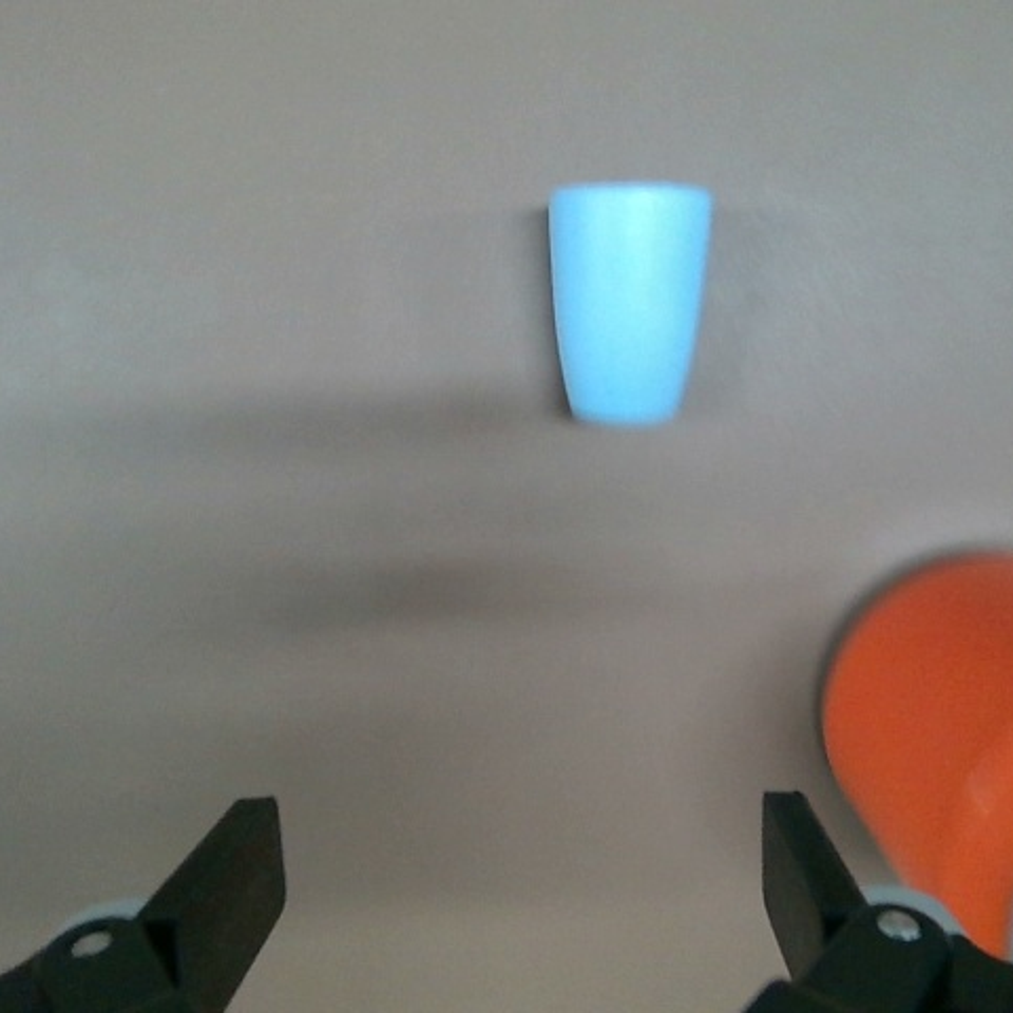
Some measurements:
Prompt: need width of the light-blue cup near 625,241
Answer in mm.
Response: Roughly 69 mm.

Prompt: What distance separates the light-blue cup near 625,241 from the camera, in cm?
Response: Roughly 35.5 cm.

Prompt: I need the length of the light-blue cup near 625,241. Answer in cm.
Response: Roughly 11.2 cm.

